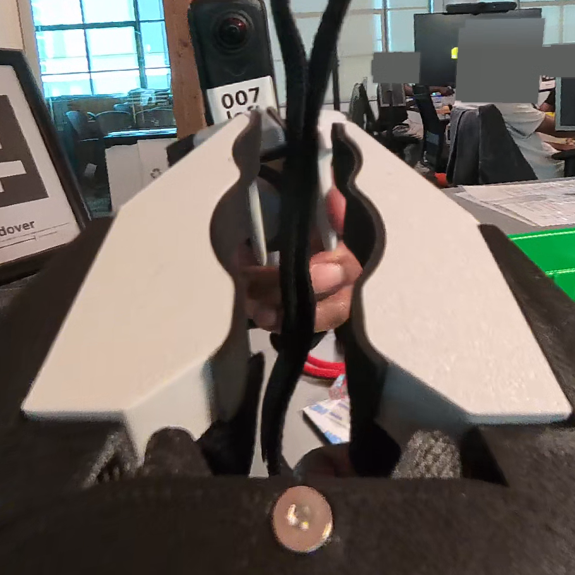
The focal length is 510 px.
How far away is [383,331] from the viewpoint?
0.08 metres

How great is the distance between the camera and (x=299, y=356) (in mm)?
157

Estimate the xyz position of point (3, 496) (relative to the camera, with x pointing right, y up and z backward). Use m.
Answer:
(-0.031, -0.021, -0.063)

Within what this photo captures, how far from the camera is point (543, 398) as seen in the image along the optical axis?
0.234 ft

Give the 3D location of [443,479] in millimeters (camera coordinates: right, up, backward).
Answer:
(17, -20, -60)

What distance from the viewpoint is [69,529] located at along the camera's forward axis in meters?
0.06

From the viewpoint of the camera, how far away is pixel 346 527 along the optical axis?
57mm

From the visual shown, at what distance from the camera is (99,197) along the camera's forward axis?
14.361 ft

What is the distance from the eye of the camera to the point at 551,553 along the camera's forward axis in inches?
2.19

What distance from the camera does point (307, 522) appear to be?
0.06 metres

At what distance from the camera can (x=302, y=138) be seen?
133 mm
